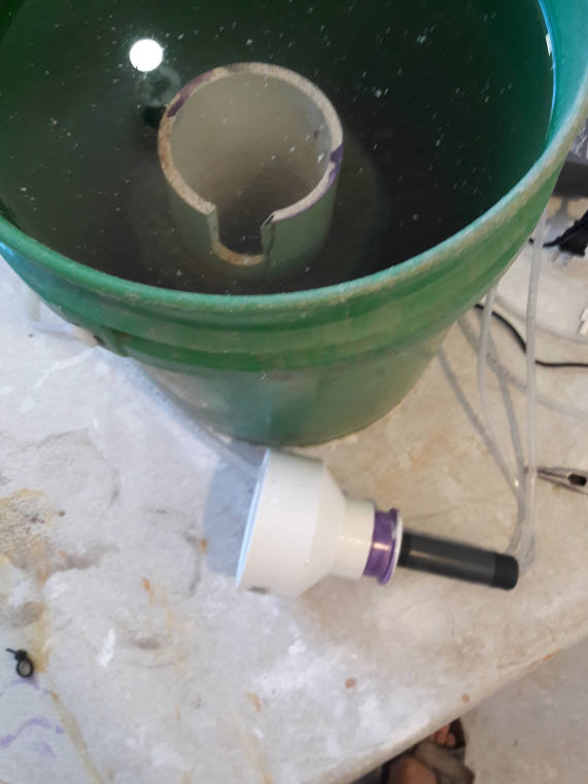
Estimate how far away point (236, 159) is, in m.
0.378
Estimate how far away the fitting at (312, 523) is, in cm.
56.5
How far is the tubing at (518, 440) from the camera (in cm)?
56.7
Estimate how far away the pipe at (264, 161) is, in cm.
42.2
